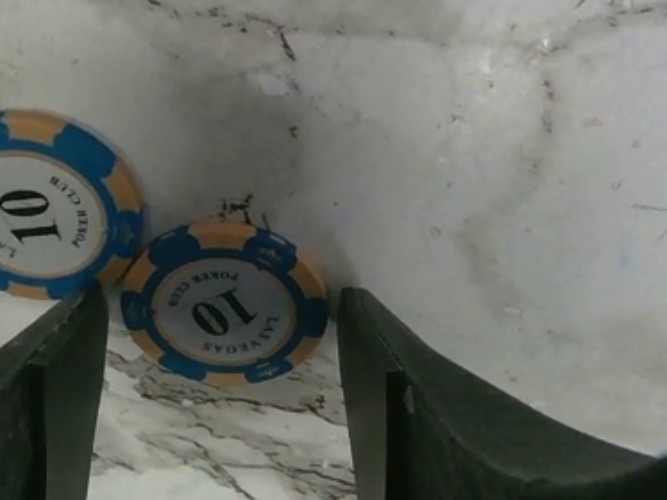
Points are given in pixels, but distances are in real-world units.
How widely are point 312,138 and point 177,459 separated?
0.297 ft

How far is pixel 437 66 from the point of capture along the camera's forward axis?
0.123 m

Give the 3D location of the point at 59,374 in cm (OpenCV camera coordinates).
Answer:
(-3.9, 1.8, 10.7)

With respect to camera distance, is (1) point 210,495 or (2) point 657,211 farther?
(1) point 210,495

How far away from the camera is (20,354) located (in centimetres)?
10.5

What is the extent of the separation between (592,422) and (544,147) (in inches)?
2.83

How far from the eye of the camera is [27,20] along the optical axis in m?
0.115

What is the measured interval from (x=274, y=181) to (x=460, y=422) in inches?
2.48

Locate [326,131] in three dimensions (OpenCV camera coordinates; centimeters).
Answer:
(-0.1, -2.0, 12.9)

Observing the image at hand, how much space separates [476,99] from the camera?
0.415ft

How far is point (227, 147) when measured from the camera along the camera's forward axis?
13.0 centimetres

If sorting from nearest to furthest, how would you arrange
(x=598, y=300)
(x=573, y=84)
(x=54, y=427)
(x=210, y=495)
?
(x=54, y=427) < (x=573, y=84) < (x=598, y=300) < (x=210, y=495)

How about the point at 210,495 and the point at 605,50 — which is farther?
the point at 210,495

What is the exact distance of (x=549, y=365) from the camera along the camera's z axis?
6.47 inches

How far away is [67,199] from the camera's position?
0.134 m

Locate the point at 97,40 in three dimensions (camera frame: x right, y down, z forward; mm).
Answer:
(-37, -33, 117)

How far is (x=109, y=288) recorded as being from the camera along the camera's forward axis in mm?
147

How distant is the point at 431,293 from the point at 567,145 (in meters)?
0.038

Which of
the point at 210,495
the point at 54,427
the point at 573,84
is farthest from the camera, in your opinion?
the point at 210,495

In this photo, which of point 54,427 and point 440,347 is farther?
point 440,347

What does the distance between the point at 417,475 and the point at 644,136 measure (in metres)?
0.078

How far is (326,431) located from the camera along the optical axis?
0.576 ft

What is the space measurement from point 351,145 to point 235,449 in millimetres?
83
